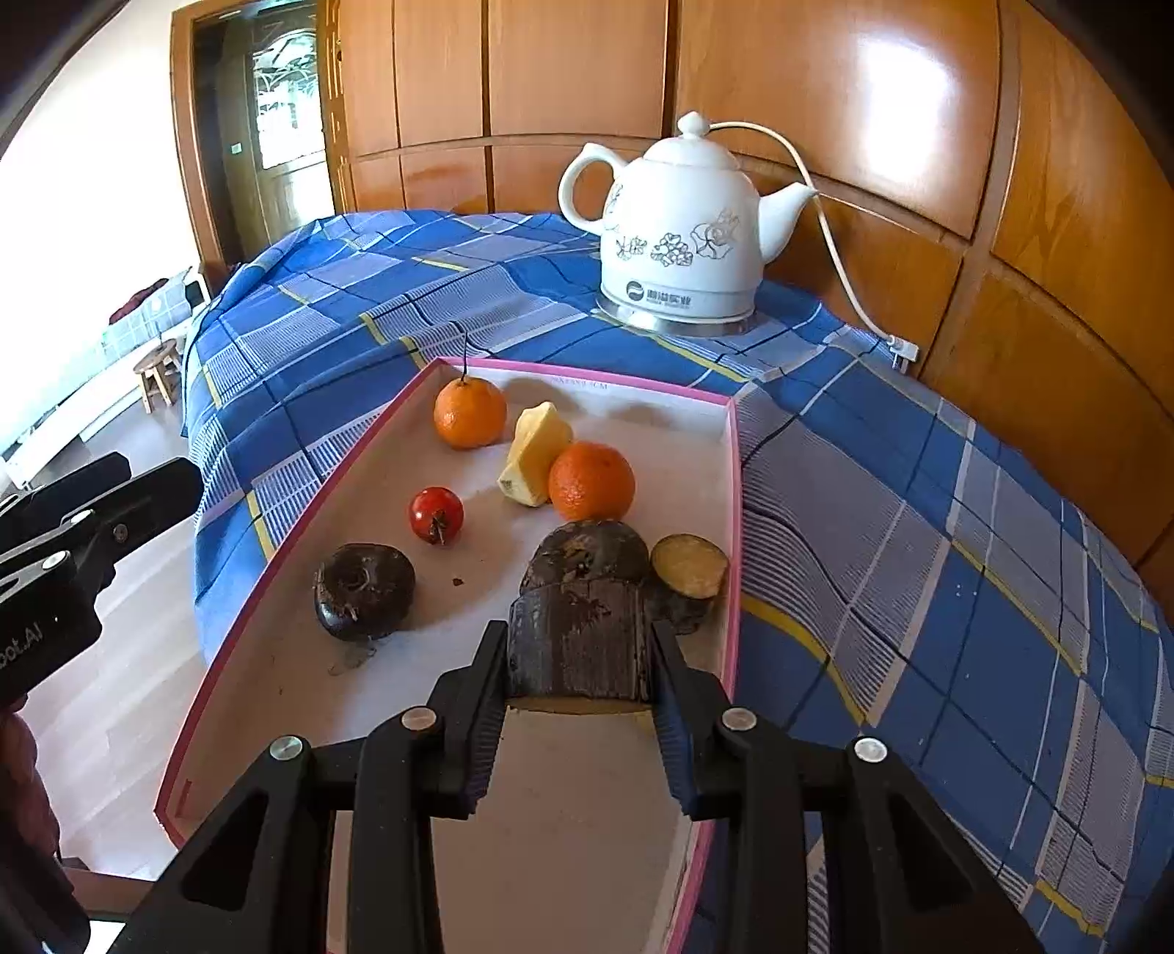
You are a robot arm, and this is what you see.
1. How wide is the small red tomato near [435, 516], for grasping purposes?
about 2.6 centimetres
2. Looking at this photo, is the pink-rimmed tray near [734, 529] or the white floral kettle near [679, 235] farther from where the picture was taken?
the white floral kettle
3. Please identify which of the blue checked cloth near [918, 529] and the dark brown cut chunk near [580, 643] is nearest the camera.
the dark brown cut chunk
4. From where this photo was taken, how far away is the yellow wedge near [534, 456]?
about 20.4 centimetres
